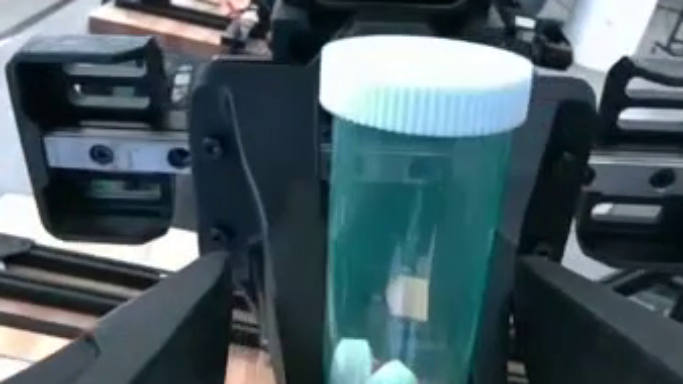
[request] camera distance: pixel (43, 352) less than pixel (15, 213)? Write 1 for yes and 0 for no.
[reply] 1
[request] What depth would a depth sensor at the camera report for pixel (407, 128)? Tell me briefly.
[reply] The camera is 81 mm from pixel (407, 128).
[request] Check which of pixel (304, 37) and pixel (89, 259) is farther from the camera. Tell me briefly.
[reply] Farther: pixel (89, 259)
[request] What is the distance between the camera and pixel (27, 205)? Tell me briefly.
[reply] Looks like 797 mm.
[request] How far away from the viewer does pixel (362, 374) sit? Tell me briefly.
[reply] Close to 97 mm.
